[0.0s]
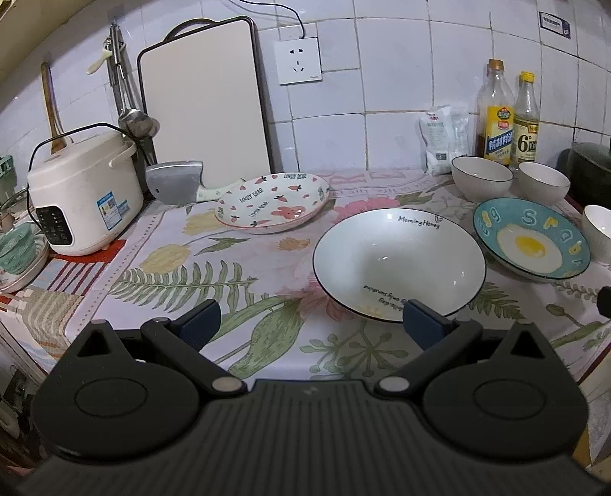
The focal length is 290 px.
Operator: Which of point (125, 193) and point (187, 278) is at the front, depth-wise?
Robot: Point (187, 278).
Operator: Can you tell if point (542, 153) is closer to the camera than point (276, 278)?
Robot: No.
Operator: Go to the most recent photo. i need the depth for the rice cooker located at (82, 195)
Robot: 40.6 cm.
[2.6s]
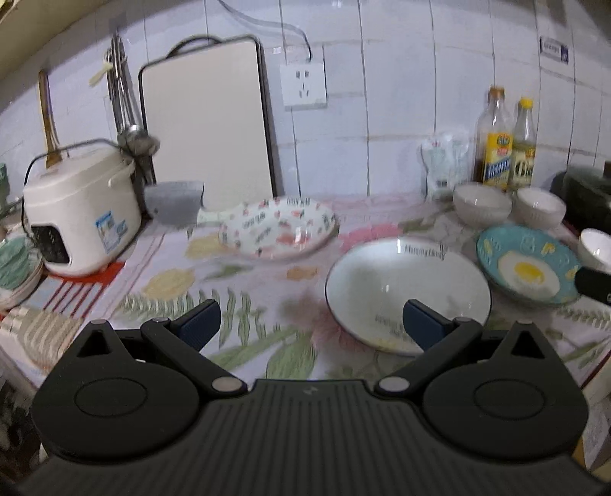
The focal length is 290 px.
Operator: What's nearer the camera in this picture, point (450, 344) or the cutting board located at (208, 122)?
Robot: Point (450, 344).
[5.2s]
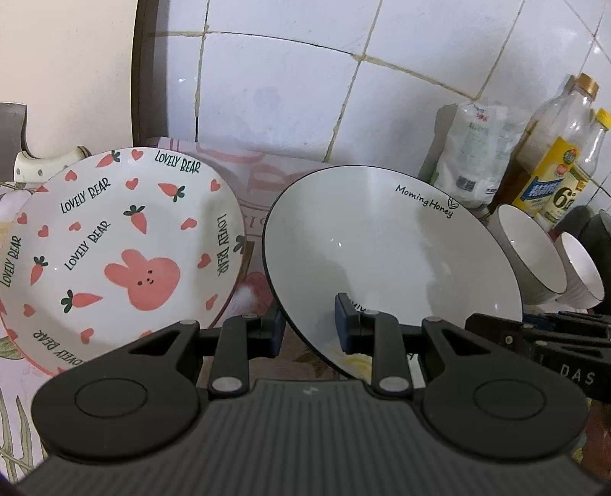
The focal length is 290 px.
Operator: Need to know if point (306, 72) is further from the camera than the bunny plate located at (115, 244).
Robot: Yes.
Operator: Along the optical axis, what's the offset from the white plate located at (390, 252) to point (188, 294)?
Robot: -4.3 cm.
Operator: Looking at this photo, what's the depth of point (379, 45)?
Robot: 22.6 cm.
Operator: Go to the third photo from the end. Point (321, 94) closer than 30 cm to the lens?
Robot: No.
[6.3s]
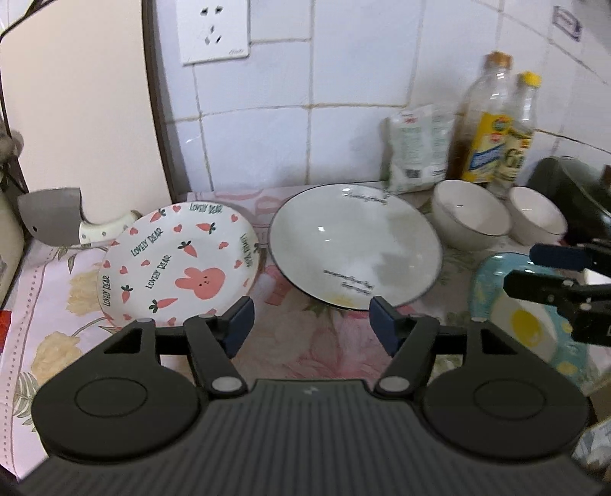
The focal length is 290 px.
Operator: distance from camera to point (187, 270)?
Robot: 31.5 cm.
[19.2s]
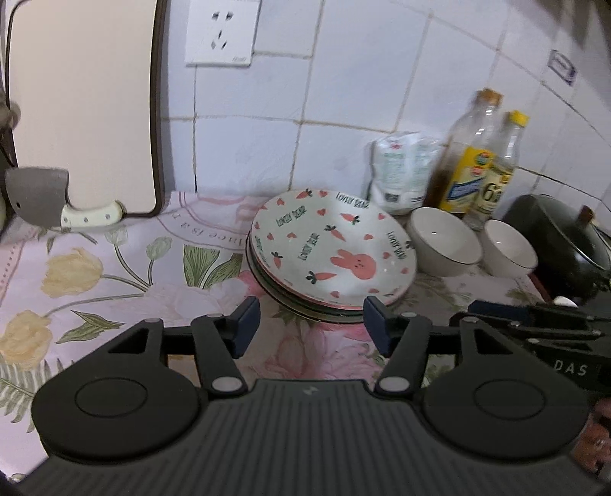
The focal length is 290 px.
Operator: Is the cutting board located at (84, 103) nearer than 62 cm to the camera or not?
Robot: Yes.
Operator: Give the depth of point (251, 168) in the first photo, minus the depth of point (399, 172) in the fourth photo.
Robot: 15.4 cm.
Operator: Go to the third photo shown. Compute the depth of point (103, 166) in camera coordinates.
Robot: 20.4 cm.
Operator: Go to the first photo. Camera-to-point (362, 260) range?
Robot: 35.6 cm.
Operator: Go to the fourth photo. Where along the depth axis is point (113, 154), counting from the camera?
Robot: 30.3 cm.
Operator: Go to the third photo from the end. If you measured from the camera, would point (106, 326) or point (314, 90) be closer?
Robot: Point (106, 326).
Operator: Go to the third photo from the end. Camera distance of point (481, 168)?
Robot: 28.2 cm.
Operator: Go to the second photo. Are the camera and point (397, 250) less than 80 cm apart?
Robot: Yes.
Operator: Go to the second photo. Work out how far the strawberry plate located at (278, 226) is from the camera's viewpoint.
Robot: 53.0 cm.
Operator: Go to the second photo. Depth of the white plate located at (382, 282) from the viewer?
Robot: 37.0 cm.
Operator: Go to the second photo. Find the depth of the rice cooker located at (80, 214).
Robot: 39.1 cm.
